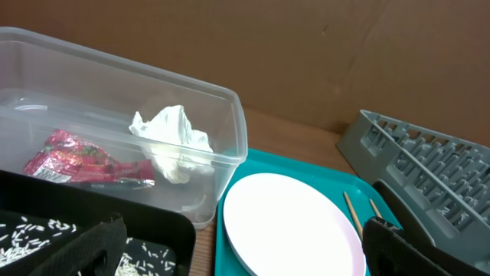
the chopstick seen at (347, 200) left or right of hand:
Right
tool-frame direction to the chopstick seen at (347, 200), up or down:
Down
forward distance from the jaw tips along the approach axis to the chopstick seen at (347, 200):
26.6 centimetres
